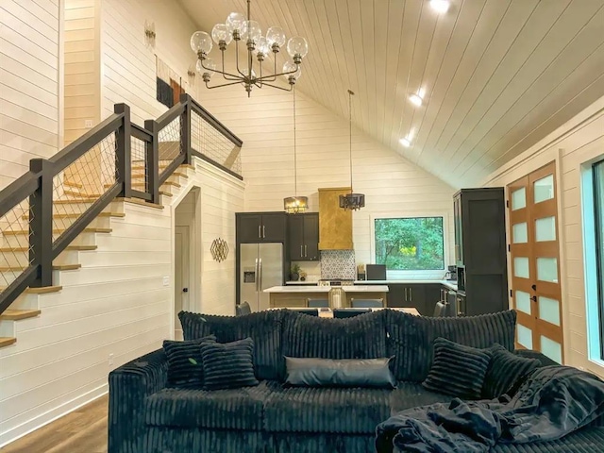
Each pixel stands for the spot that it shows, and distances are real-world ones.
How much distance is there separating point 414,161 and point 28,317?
699cm

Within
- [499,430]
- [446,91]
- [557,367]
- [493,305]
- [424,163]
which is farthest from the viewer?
[424,163]

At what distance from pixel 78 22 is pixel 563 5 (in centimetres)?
617

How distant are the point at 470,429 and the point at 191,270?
18.8 feet

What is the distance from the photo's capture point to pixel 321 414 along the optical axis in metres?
2.60

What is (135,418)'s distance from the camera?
108 inches

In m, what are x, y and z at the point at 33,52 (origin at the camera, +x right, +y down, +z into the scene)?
(-3.06, -1.98, 4.79)

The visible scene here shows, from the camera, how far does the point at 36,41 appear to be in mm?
4828

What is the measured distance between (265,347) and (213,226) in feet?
14.5

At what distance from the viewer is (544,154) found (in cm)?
411

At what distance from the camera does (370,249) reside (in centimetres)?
865

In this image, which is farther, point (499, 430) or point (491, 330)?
point (491, 330)

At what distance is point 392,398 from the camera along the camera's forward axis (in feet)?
9.01

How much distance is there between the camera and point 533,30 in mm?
2664

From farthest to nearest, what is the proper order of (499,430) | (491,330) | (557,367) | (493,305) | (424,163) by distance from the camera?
(424,163)
(493,305)
(491,330)
(557,367)
(499,430)

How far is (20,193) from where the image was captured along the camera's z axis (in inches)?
129

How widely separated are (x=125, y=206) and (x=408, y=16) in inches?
135

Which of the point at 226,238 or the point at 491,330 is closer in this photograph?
the point at 491,330

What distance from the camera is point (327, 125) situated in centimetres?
892

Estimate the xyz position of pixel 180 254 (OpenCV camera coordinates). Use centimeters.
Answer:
(-203, 47, 704)

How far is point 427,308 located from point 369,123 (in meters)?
3.62

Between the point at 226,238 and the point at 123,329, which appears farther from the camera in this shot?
the point at 226,238

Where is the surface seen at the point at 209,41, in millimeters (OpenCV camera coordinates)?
(-867, -1722, 3920)
